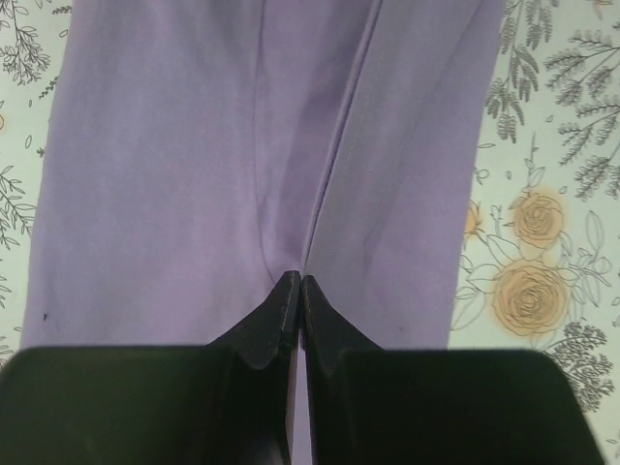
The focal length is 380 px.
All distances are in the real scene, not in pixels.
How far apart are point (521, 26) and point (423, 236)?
11.9cm

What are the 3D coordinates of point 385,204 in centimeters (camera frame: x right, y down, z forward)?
(4.2, -1.6, 19.4)

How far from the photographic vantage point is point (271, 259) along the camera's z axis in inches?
7.32

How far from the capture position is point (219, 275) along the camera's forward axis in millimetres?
183

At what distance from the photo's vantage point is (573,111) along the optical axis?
0.20 metres

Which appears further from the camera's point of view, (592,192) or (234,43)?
(592,192)

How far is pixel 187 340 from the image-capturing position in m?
0.18

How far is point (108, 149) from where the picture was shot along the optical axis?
0.17 m

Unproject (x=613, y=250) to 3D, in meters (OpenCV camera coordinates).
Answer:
(0.164, 0.008, 0.197)

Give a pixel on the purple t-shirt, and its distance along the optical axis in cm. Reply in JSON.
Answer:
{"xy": [194, 174], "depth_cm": 17.9}

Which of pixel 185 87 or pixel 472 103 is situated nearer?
pixel 185 87

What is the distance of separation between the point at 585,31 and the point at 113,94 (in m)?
0.24

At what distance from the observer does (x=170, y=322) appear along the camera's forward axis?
18.2 cm

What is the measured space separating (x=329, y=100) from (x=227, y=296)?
0.11 m

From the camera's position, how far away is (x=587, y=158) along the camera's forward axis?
7.71 inches

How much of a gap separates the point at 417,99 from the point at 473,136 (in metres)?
0.04

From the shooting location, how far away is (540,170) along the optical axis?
0.642 feet
